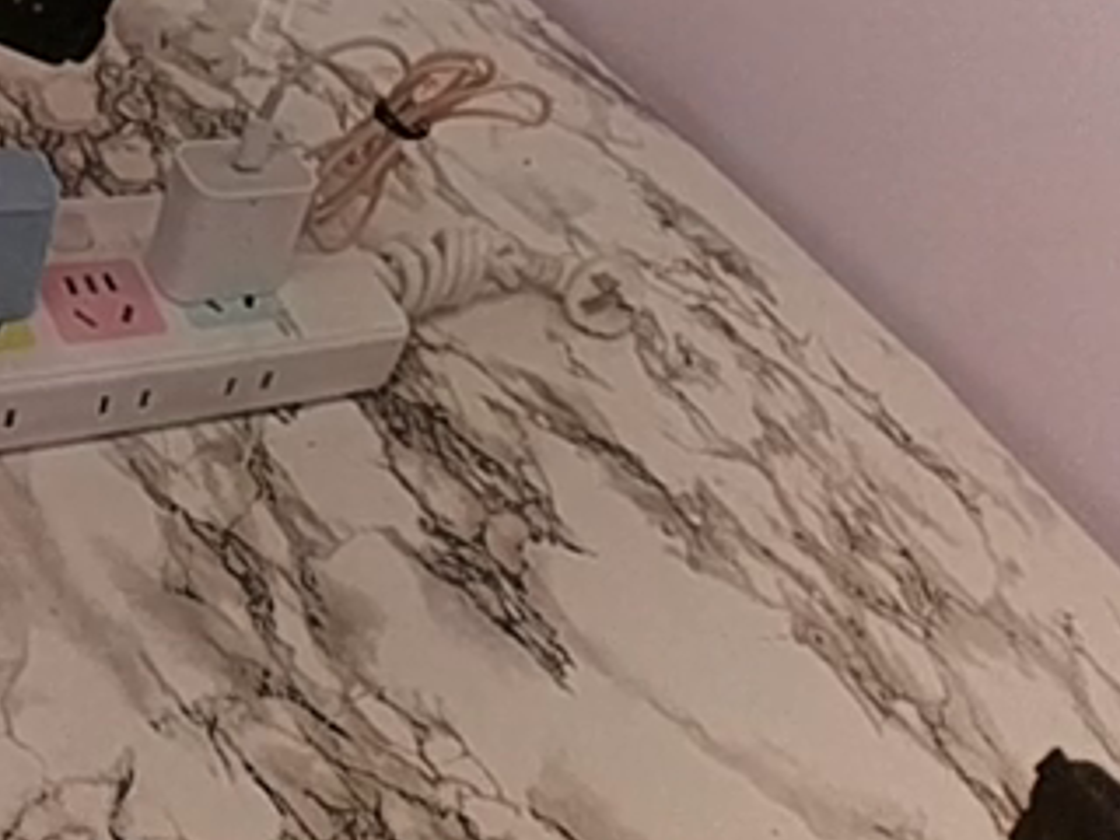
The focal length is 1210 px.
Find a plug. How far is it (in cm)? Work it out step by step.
Pixel: (236, 204)
Endpoints: (211, 299), (250, 143)
Size in the image = √((250 − 211)² + (299 − 143)²) = 161 px
Physical size ≈ 5.0 cm
Distance = focal length × physical size ÷ size in the image = 1210 × 5.0 ÷ 161 = 37.6 cm
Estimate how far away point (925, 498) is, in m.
0.494
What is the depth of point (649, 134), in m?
0.665
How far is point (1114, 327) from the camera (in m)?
0.523
